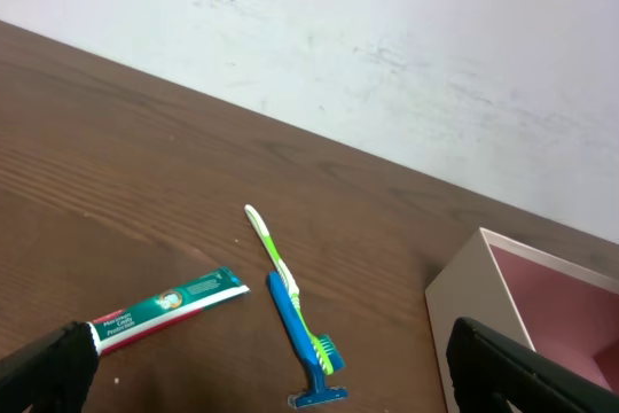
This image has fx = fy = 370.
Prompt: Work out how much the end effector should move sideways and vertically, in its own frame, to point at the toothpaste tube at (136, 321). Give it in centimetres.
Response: 8.1 left, then 9.9 down

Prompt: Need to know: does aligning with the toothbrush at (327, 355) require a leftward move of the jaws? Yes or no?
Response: no

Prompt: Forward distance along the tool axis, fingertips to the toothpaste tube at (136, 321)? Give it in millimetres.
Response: 111

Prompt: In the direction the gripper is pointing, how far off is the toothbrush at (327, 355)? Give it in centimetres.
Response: 12.7

